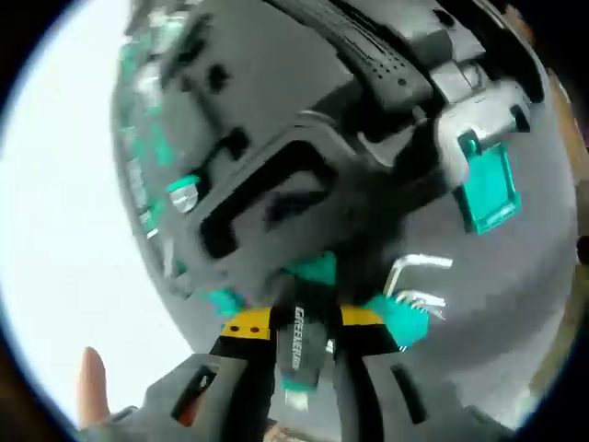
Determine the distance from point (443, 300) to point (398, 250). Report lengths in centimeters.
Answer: Roughly 4.9cm.
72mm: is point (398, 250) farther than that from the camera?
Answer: Yes.
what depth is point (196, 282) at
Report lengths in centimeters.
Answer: Roughly 14.3cm.
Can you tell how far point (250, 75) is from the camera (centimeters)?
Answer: Roughly 7.5cm.
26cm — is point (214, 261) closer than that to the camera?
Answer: Yes.
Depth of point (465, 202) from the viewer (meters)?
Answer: Roughly 0.074m.
